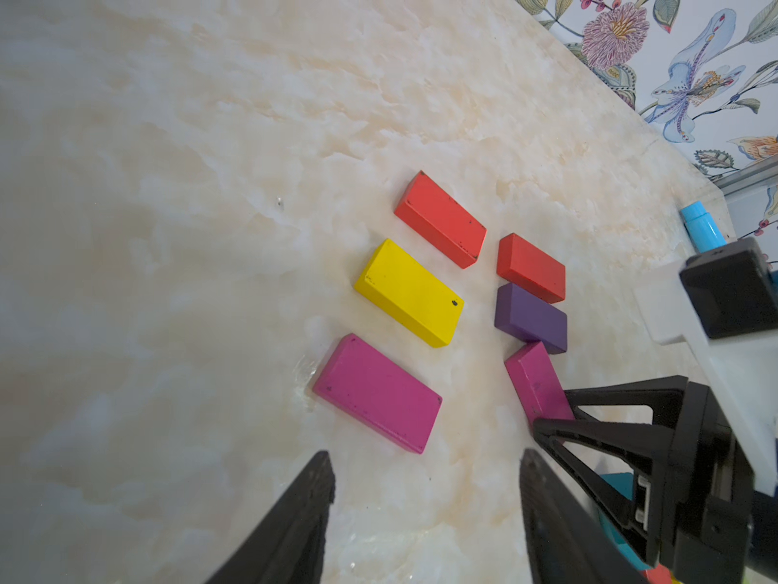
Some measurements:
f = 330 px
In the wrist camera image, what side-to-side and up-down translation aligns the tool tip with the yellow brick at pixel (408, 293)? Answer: left by 1.1 cm; up by 0.3 cm
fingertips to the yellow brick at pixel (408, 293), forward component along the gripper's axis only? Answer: 9.6 cm
